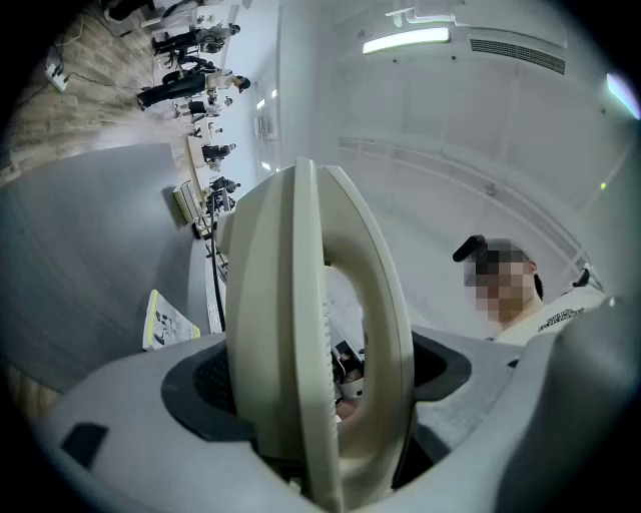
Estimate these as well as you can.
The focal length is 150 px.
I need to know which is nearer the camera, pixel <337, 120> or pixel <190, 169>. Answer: The nearer one is pixel <190, 169>.
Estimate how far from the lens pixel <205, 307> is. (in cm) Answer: 67 cm, roughly.
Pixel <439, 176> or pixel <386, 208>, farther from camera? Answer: That would be pixel <386, 208>.
